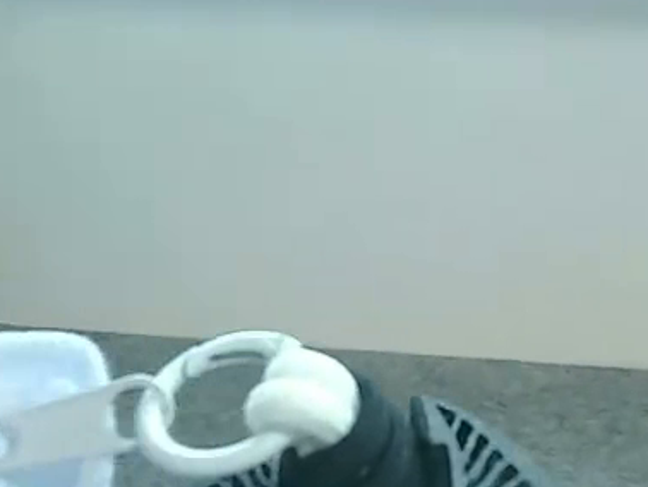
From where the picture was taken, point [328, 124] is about 48.2 cm away.
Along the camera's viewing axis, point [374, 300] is 51.5 cm out.
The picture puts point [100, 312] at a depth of 54.4 cm.
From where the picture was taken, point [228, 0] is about 46.5 cm away.
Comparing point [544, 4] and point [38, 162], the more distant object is point [38, 162].
